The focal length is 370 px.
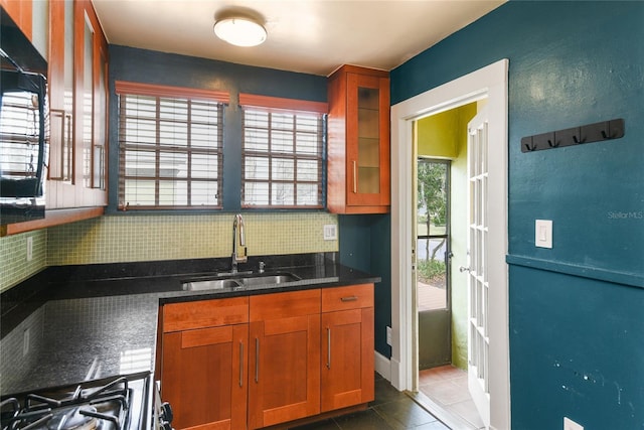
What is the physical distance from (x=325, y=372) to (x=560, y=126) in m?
1.86

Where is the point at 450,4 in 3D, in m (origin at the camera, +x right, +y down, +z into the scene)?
(0.66, -1.07, 1.90)

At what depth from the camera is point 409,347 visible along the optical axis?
9.05ft

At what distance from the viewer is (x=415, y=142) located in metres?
2.79

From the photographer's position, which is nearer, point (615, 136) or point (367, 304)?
point (615, 136)

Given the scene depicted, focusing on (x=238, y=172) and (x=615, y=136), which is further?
(x=238, y=172)

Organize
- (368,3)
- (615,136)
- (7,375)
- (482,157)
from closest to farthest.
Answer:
(7,375) < (615,136) < (368,3) < (482,157)

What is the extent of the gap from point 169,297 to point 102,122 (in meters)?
1.05

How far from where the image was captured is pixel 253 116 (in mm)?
2773

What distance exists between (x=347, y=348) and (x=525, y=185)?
1.43 metres

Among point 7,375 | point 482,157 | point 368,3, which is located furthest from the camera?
point 482,157

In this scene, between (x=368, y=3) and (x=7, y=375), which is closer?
(x=7, y=375)

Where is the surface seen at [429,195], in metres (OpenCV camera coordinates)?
(0.99, -0.18, 3.44)

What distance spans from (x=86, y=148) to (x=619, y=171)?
2142 mm

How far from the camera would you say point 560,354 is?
1628 millimetres

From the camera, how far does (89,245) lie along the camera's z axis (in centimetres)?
237

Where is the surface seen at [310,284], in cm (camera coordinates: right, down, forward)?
(-7, 43, 229)

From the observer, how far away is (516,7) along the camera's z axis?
183cm

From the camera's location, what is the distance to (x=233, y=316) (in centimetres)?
211

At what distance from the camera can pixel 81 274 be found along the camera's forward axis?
2.34 metres

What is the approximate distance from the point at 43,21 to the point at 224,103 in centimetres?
164

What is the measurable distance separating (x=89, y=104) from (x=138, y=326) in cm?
101

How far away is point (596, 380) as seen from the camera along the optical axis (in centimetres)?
149
